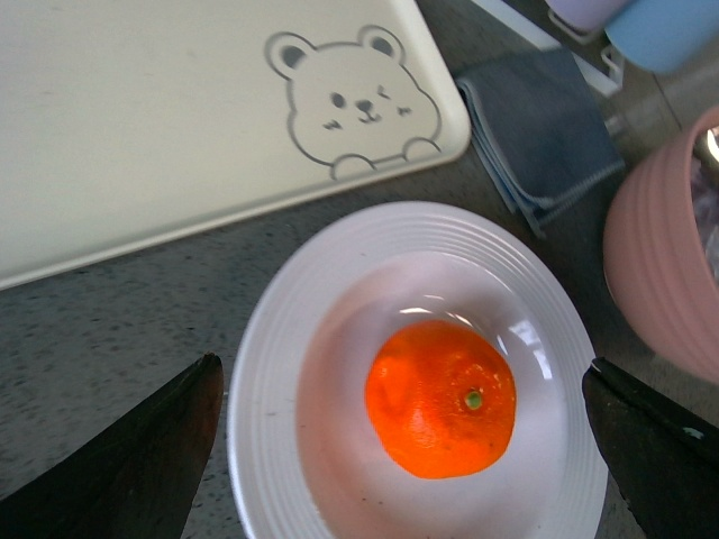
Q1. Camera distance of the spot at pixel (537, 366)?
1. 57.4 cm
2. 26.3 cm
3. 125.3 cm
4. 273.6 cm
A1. 2.

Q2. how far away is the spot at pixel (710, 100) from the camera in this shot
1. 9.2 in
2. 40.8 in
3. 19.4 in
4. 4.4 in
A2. 3.

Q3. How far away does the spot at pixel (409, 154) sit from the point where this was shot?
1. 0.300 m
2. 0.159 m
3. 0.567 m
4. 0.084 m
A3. 1.

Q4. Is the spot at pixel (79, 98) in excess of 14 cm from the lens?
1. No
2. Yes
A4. 2.

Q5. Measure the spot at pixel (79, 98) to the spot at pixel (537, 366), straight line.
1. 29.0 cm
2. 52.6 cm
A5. 1.

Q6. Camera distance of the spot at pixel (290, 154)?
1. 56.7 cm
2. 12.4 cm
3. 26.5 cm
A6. 3.

